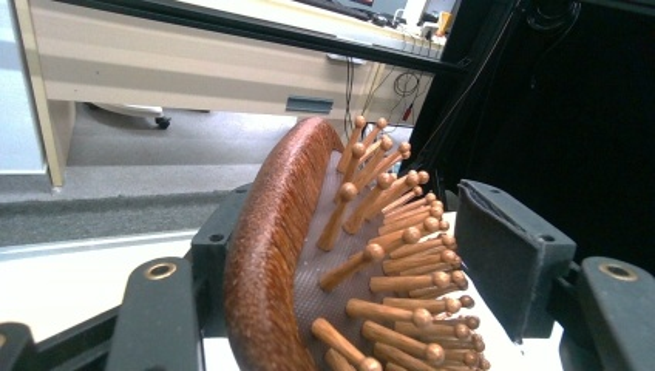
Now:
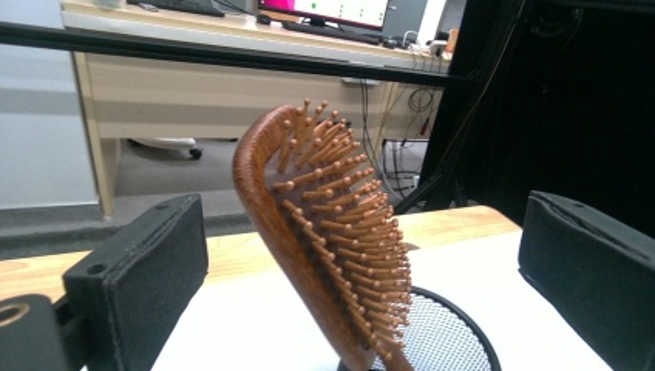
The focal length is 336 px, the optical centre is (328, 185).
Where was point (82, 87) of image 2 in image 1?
[24, 37]
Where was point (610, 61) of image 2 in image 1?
[602, 61]
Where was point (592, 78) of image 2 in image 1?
[581, 77]
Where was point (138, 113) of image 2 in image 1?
[95, 74]
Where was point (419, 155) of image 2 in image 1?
[400, 141]
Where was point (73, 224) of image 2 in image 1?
[15, 196]
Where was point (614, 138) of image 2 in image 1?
[595, 140]
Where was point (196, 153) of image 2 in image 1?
[164, 123]
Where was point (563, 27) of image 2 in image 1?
[559, 21]
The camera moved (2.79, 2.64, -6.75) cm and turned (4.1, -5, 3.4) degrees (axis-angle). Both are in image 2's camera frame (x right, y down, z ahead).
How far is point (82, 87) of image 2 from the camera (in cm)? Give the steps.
Same point in image 1: (24, 37)
Lens distortion: small
Without the rotation = (24, 37) rotated by (-4.1, 5, -3.4) degrees = (74, 90)
Disparity in x = 74 - 82 = -8 px, too small to triangulate
Depth by eye ≈ 105.4 cm
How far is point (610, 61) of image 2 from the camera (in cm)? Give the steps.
Same point in image 1: (602, 61)
Lens distortion: small
Without the rotation = (602, 61) rotated by (-4.1, 5, -3.4) degrees = (638, 62)
Disparity in x = 638 - 610 = 28 px
Pixels from centre = 638 - 328 = 310 px
Depth = (focal length × move right - pixels from centre × move ahead) / disparity = (336 × 2.79 - 310 × (-6.75)) / 28 = (937.44 - (-2092.5)) / 28 = 3029.94 / 28 = 108.2 cm
